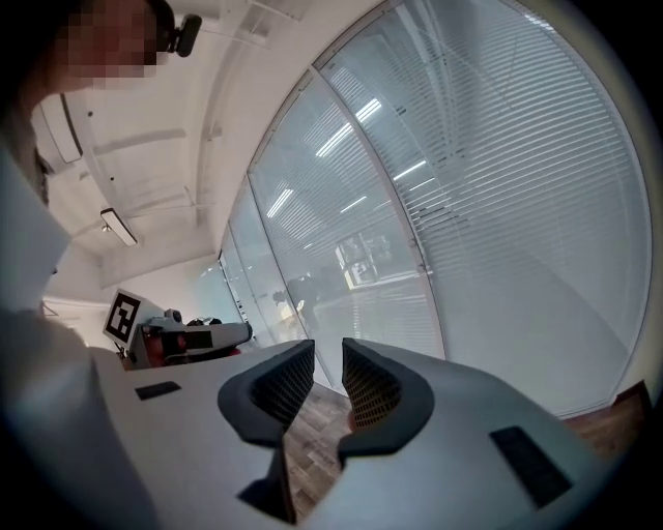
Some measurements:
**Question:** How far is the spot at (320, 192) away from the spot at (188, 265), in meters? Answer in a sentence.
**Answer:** In the real scene, the spot at (320, 192) and the spot at (188, 265) are separated by 4.23 metres, point to point.

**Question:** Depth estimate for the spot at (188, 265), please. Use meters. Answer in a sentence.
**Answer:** The spot at (188, 265) appears at a camera distance of 3.15 metres.

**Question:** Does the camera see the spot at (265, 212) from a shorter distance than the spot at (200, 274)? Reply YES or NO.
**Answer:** YES.

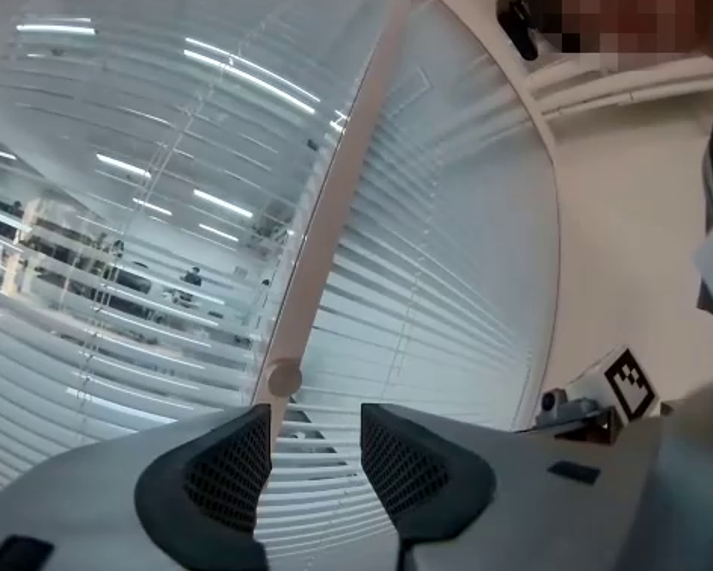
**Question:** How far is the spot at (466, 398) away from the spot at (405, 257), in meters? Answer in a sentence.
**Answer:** In the real scene, the spot at (466, 398) and the spot at (405, 257) are separated by 0.31 metres, point to point.

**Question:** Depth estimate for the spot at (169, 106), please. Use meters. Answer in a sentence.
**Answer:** The spot at (169, 106) appears at a camera distance of 0.13 metres.

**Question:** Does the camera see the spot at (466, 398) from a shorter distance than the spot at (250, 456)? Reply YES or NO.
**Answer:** NO.

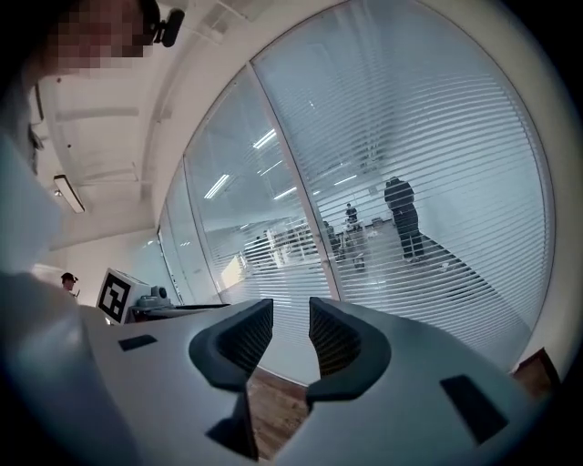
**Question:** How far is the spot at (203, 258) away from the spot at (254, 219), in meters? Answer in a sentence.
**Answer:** In the real scene, the spot at (203, 258) and the spot at (254, 219) are separated by 0.83 metres, point to point.

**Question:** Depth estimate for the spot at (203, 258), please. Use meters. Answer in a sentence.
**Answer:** The spot at (203, 258) appears at a camera distance of 1.17 metres.

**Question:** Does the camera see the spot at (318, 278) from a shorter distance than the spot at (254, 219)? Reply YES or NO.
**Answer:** YES.

